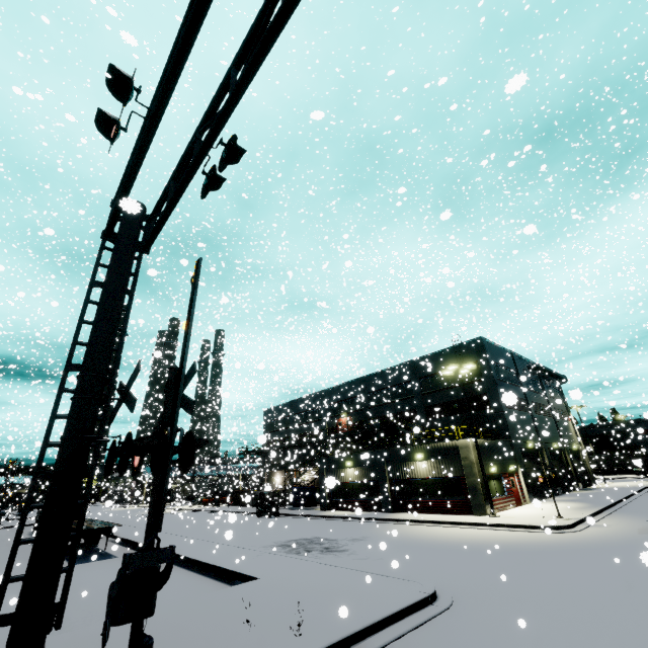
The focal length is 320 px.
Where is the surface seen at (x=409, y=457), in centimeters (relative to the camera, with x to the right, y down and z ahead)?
(715, 1112, 2706)

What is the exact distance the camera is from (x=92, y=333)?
621 centimetres

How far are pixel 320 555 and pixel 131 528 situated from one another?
22.7m

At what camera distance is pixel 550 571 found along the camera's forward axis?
10.5 metres

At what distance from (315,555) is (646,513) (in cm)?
2081

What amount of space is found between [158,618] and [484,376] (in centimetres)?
3092

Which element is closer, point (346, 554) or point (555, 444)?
point (346, 554)

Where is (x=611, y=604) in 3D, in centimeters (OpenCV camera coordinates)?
(690, 676, 779)

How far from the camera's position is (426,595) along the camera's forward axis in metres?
8.36

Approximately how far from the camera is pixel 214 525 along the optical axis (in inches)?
1111

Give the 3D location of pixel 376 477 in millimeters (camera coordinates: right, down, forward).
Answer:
(4672, 13744, 29031)

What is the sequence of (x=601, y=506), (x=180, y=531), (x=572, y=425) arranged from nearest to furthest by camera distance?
(x=601, y=506) → (x=180, y=531) → (x=572, y=425)

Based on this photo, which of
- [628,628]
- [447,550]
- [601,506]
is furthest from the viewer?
[601,506]

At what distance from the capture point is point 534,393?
3841 cm

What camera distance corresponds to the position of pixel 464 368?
82.6ft

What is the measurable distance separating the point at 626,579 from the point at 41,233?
2421 centimetres

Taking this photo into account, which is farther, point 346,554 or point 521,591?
point 346,554

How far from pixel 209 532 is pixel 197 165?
90.0ft

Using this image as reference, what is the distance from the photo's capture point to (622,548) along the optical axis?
12.6m

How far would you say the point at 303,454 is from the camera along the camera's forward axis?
4900 centimetres

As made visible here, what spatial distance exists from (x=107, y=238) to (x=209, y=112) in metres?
3.57

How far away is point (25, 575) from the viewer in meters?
4.62

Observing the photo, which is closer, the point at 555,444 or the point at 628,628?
the point at 628,628
